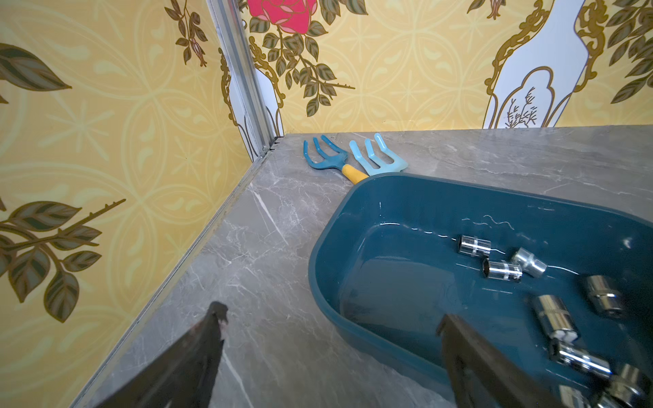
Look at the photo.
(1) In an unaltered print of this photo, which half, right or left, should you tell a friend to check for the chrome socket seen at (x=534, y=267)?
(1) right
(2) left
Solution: (1) right
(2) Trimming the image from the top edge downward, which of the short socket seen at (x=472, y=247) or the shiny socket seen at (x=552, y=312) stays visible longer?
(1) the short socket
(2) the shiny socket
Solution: (2) the shiny socket
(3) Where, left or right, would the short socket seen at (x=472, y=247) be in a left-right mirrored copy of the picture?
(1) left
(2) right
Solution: (1) left
